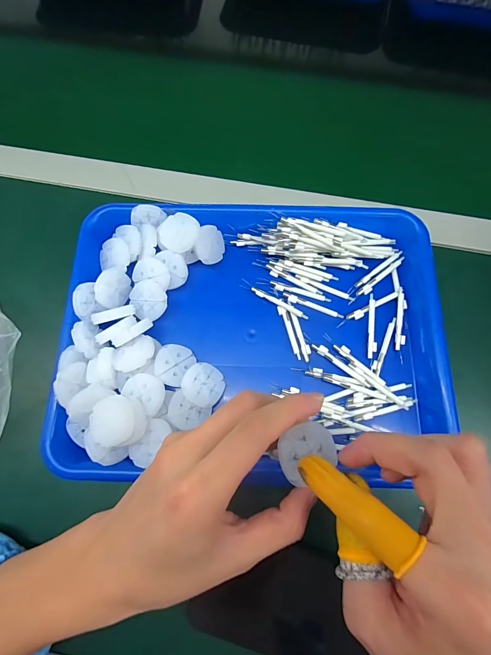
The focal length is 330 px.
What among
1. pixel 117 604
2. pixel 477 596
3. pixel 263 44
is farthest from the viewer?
pixel 263 44

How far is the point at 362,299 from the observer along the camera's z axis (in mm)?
310

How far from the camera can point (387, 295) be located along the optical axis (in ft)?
1.02

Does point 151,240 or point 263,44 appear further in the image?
point 263,44

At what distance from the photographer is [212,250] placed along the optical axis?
31.0cm

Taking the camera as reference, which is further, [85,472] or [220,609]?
[220,609]

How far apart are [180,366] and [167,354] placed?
1.6 cm

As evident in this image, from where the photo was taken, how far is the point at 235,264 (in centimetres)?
32.1

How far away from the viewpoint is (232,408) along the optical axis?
18.1 cm

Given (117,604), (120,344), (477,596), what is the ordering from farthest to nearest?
(120,344) > (117,604) > (477,596)

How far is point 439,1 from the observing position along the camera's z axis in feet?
1.39

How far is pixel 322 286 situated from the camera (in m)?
0.31

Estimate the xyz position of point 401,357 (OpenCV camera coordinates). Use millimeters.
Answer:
(142, 27, 298)

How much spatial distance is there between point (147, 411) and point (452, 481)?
0.20 m

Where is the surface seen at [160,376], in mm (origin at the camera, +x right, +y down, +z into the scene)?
(-70, 40, 270)

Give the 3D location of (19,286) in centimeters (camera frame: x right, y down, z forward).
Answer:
(-23.0, -4.2, 33.4)

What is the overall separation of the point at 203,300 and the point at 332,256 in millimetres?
129

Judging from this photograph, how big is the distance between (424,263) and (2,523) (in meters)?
0.43

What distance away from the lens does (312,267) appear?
31.5cm

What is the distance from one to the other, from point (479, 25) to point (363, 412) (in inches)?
21.16

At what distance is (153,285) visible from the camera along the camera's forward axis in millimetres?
297

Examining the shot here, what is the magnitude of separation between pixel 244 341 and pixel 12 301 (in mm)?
232
